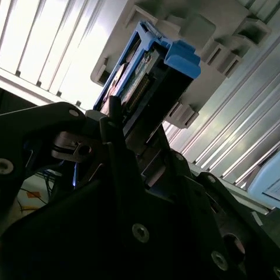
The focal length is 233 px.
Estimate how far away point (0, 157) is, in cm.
7.3
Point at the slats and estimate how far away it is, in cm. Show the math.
Pixel: (17, 33)
Edge pixels: (5, 29), (27, 36)
Size in the image = √((27 − 5)² + (36 − 29)²) = 23 px
Actual size ≈ 3.5 cm
Distance from the camera = focal length × actual size / size in the image = 233 × 3.5 / 23 = 35.5 cm
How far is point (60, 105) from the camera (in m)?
0.113
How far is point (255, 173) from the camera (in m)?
0.479
